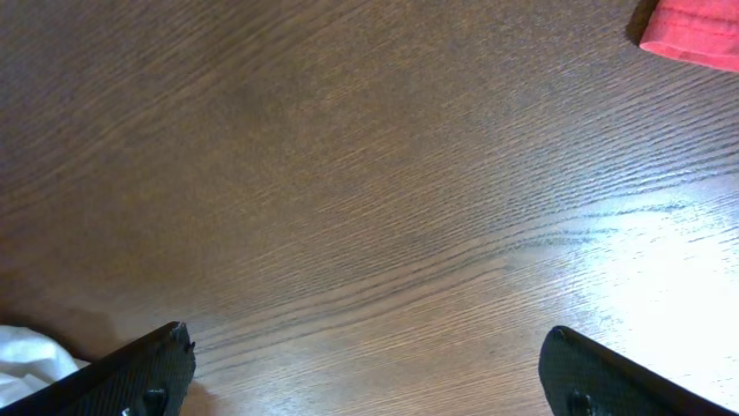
What's the camera's distance to the spot at 30,304? Around 29.2 cm.
Estimate how far from the lens the spot at 613,109 is. Around 19.2 cm.
How far does the spot at 251,292 lie from the point of view of this shot? Around 25.9 cm.
Can you measure the spot at 569,303 to the spot at 613,109? Around 11.5 cm.
